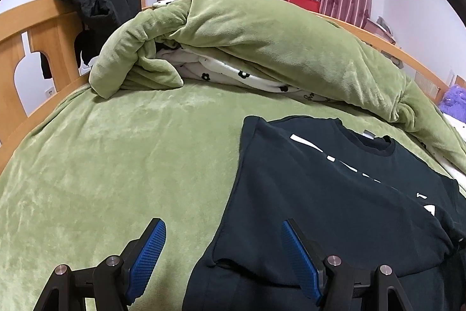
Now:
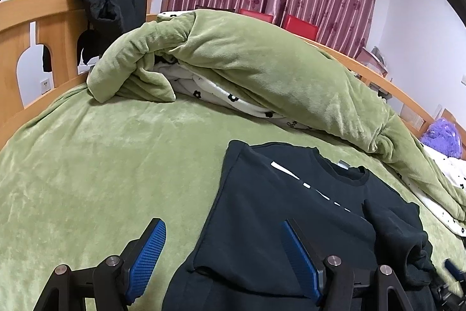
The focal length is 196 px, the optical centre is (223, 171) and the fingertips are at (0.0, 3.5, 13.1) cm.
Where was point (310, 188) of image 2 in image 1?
[334, 160]
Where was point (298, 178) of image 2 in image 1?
[321, 151]
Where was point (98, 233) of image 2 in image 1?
[108, 233]
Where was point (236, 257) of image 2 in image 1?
[263, 245]
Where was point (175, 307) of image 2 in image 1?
[197, 308]
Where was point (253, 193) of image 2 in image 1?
[275, 170]
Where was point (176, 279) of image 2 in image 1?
[195, 276]
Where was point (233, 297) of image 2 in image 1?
[263, 292]
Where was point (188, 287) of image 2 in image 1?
[210, 286]
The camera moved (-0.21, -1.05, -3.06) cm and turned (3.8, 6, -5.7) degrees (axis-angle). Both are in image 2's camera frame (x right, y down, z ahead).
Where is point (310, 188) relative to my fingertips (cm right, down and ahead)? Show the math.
Same point in image 1: (334, 160)
Lens distortion: too large to triangulate
Depth by eye ≈ 32.1 cm
Right of the camera ≈ 15.4 cm
Down from the camera ≈ 3.0 cm
Offset = (right, down, depth) - fingertips = (15.4, 3.0, 32.1) - (0.0, 3.5, 13.1) = (15.4, -0.5, 19.0) cm
Between the fingers? no
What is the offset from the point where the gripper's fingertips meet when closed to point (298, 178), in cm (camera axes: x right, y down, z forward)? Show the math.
Same point in image 1: (321, 151)
Lens distortion: too large to triangulate
Depth by eye ≈ 32.4 cm
Right of the camera ≈ 13.1 cm
Down from the camera ≈ 1.3 cm
Offset = (right, down, depth) - fingertips = (13.1, 1.3, 32.4) - (0.0, 3.5, 13.1) = (13.1, -2.2, 19.3) cm
Between the fingers? no
